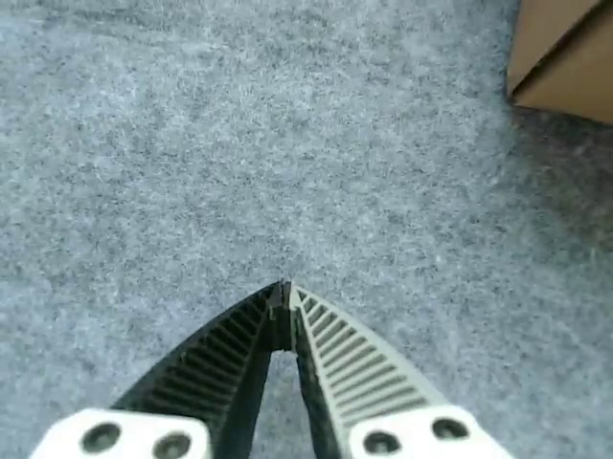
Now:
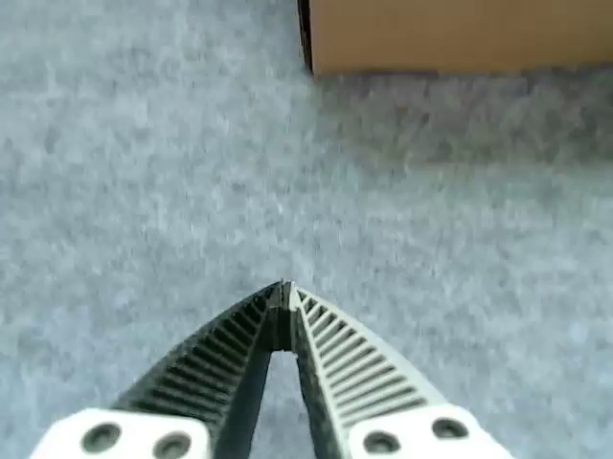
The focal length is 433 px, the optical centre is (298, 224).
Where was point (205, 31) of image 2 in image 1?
[396, 14]
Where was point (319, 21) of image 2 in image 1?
[572, 62]
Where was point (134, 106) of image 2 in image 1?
[297, 88]
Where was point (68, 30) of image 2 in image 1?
out of view
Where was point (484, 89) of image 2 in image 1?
out of view
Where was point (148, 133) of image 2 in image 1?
[308, 125]
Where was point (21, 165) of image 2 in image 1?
[162, 125]
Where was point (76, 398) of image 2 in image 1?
hidden
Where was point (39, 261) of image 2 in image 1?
[165, 239]
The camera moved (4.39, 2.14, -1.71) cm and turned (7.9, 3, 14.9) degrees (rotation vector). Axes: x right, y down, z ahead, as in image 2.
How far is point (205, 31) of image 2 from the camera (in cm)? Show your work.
Same point in image 1: (396, 14)
Lens distortion: small
Corrected for the turn = (396, 14) rotated by (-7.9, -3, -14.9) degrees = (322, 70)
Shift in x = 322 - 205 = 117 px
Pixels from centre = 322 - 298 = 24 px
Depth = (focal length * move right - pixels from centre * move ahead) / shift = (433 * 4.39 - 24 * (-1.71)) / 117 = (1900.87 - (-41.04)) / 117 = 1941.91 / 117 = 16.6 cm
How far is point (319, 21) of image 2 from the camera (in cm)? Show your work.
Same point in image 1: (572, 62)
Lens distortion: small
Corrected for the turn = (572, 62) rotated by (-7.9, -3, -14.9) degrees = (490, 74)
Shift in x = 490 - 319 = 171 px
Pixels from centre = 490 - 298 = 192 px
Depth = (focal length * move right - pixels from centre * move ahead) / shift = (433 * 4.39 - 192 * (-1.71)) / 171 = (1900.87 - (-328.32)) / 171 = 2229.19 / 171 = 13.0 cm
